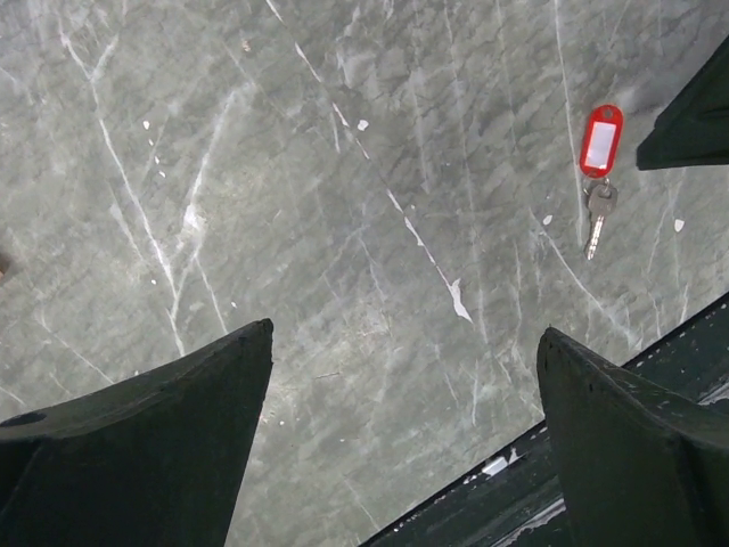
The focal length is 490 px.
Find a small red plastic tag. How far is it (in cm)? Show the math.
Location: (604, 128)
Opposite edges: (592, 176), (610, 104)
Size in pixels = √((610 - 592)² + (176 - 104)²) = 74 px
Real size ≈ 4.8 cm
Depth = focal length · real size / size in pixels = 490 · 4.8 / 74 = 31.8 cm
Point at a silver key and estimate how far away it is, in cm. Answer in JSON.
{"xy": [604, 194], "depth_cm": 35.3}
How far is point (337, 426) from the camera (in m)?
0.35
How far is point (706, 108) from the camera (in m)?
0.23
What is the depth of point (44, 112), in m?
0.28
